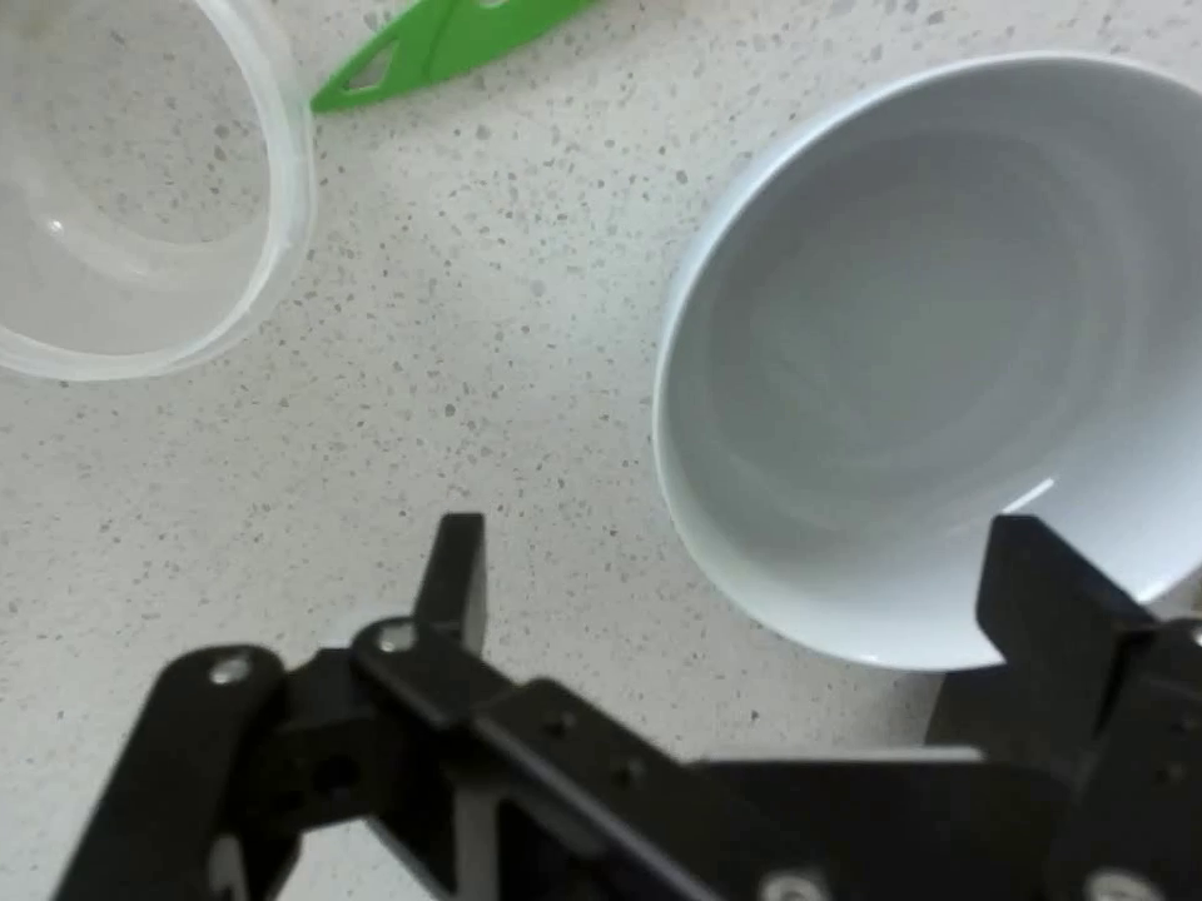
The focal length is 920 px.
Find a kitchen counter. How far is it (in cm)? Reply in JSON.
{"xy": [311, 477], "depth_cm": 33.2}
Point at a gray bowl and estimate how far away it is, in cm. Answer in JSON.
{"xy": [914, 313], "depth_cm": 30.6}
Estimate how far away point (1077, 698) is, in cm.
13.1
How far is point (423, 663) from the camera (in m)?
0.11
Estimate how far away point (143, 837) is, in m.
0.08
